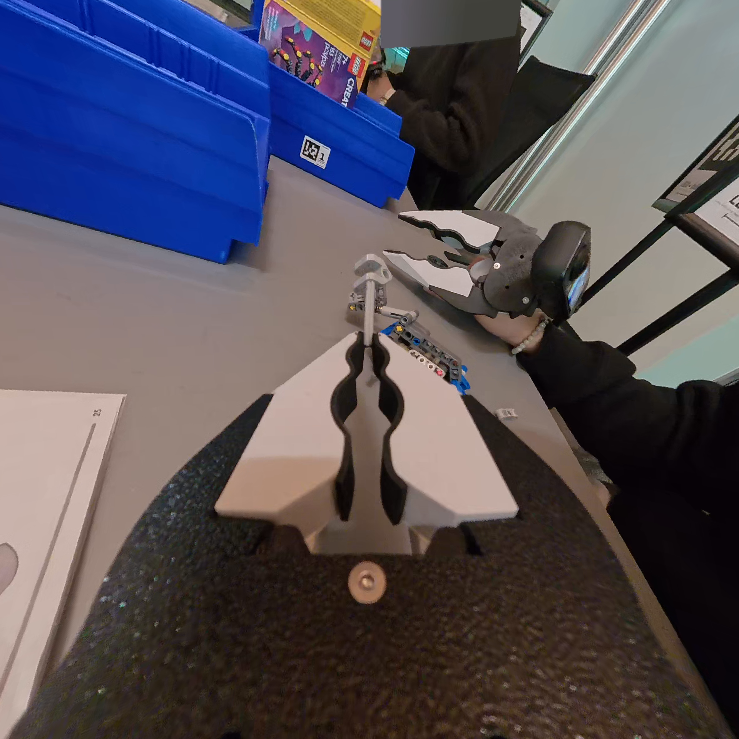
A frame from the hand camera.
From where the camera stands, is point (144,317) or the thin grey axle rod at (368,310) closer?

thin grey axle rod at (368,310)

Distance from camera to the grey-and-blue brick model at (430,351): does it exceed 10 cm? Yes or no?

yes

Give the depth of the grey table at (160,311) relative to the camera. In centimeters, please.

18.8

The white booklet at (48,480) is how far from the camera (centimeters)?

11.8

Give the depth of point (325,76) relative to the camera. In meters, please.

0.436

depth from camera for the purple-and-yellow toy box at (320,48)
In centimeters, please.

41.4

